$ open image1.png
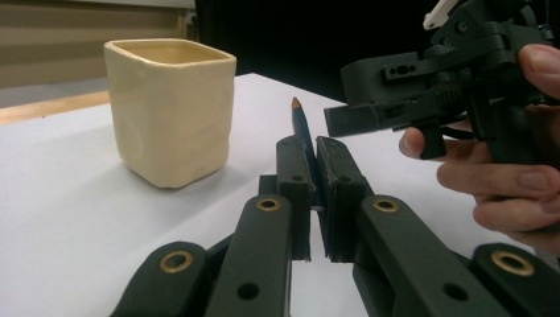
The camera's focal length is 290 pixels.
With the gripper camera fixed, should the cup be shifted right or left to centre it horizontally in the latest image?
right
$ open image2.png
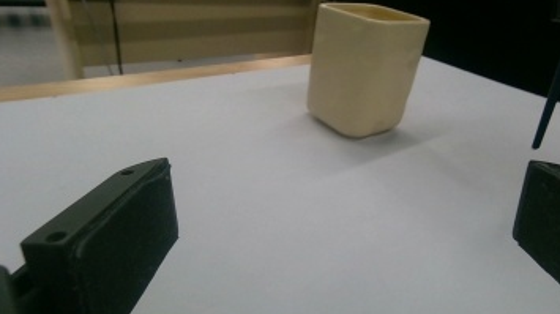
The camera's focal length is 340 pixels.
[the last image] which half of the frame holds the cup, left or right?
right
